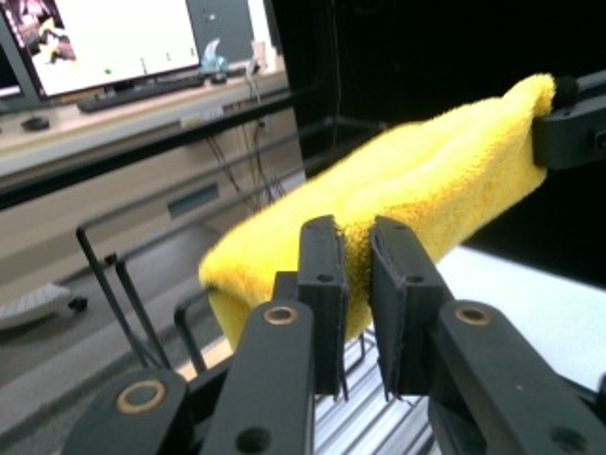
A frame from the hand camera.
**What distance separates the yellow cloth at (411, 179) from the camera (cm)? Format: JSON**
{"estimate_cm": 13.2}

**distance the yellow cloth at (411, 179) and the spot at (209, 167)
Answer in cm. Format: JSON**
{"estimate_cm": 146.3}

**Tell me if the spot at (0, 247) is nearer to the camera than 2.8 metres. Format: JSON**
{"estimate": true}

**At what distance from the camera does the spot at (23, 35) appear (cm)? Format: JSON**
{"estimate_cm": 133.6}

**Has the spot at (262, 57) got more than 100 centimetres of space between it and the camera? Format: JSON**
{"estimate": true}

